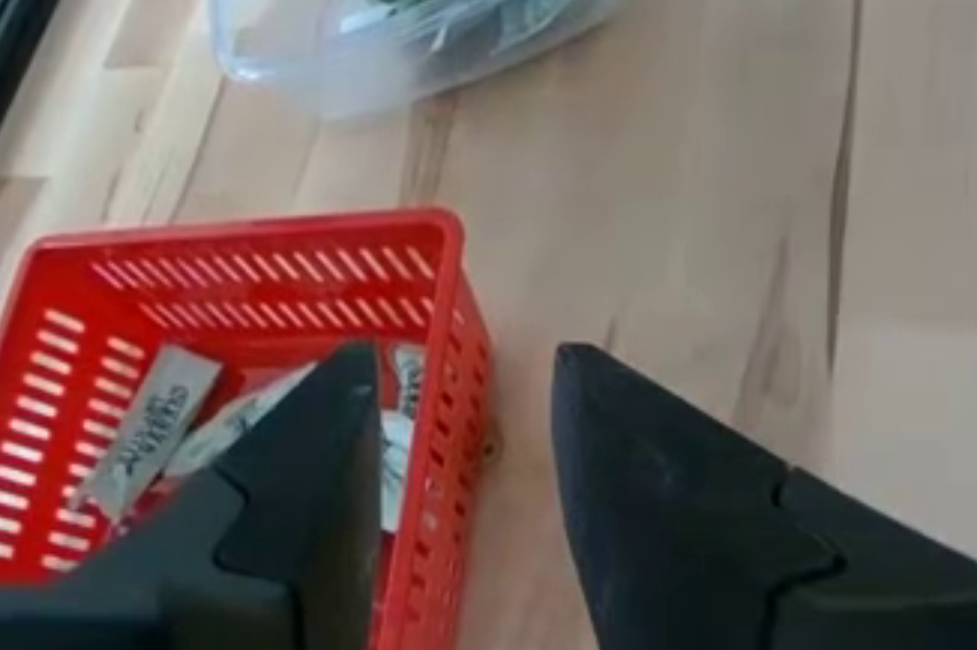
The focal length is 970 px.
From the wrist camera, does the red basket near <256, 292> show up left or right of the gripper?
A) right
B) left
B) left

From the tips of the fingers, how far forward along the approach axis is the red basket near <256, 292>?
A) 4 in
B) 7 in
B) 7 in

